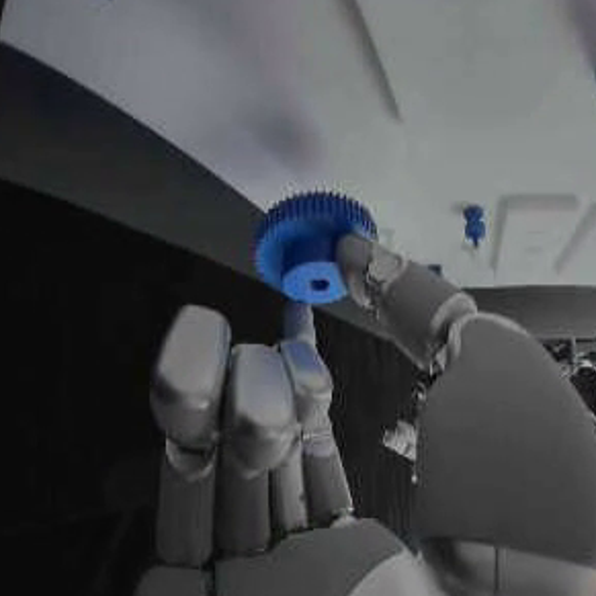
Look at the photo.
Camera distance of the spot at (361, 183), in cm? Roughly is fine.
Roughly 16 centimetres.
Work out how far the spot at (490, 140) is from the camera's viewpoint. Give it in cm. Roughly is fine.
Roughly 10 centimetres.
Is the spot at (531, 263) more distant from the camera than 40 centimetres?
No.
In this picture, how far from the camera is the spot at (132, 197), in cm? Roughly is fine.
Roughly 20 centimetres.
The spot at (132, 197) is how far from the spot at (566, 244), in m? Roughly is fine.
Roughly 0.34 metres.
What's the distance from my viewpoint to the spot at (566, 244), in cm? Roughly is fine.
Roughly 15 centimetres.
